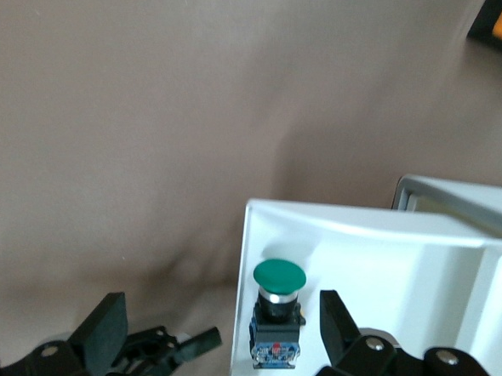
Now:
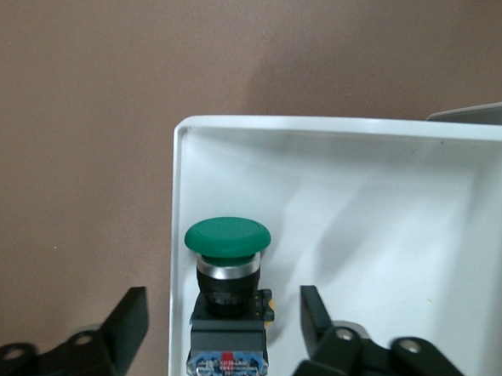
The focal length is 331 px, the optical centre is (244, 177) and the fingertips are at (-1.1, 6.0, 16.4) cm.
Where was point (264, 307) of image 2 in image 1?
[298, 316]
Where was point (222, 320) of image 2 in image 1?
[274, 324]
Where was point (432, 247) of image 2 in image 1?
[402, 272]
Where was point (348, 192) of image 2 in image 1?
[352, 245]
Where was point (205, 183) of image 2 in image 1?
[263, 239]
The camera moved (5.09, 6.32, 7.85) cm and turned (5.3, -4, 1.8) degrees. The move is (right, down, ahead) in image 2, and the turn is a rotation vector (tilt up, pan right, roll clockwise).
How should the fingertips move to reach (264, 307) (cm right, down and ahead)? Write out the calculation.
In image 1: (298, 316)
Lens distortion: small
With the camera's turn undone = (298, 316) rotated by (-5.3, 4, -1.8) degrees = (330, 354)
Shift in x = 330 - 264 = 66 px
Pixels from centre = 330 - 244 = 86 px
Depth = (focal length * move right - pixels from centre * move ahead) / shift = (331 * 5.09 - 86 * 7.85) / 66 = (1684.79 - 675.1) / 66 = 1009.69 / 66 = 15.3 cm
Right of the camera = (x - centre x) * depth / focal length = (264 - 244) * 15.3 / 331 = 0.9 cm
Down from the camera = (y - centre y) * depth / focal length = (307 - 177) * 15.3 / 331 = 6.0 cm
Offset = (right, down, depth) - fingertips = (0.9, 6.0, 15.3) - (-1.1, 6.0, 16.4) = (2.0, 0.0, -1.1) cm
Between the fingers? yes
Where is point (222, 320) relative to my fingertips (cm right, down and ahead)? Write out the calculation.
In image 1: (274, 324)
Lens distortion: small
With the camera's turn undone = (274, 324) rotated by (-5.3, 4, -1.8) degrees = (305, 363)
Shift in x = 305 - 222 = 83 px
Pixels from centre = 305 - 244 = 61 px
Depth = (focal length * move right - pixels from centre * move ahead) / shift = (331 * 5.09 - 61 * 7.85) / 83 = (1684.79 - 478.85) / 83 = 1205.94 / 83 = 14.5 cm
Right of the camera = (x - centre x) * depth / focal length = (222 - 244) * 14.5 / 331 = -1.0 cm
Down from the camera = (y - centre y) * depth / focal length = (320 - 177) * 14.5 / 331 = 6.3 cm
Offset = (right, down, depth) - fingertips = (-1.0, 6.3, 14.5) - (-1.1, 6.0, 16.4) = (0.1, 0.3, -1.9) cm
Between the fingers? yes
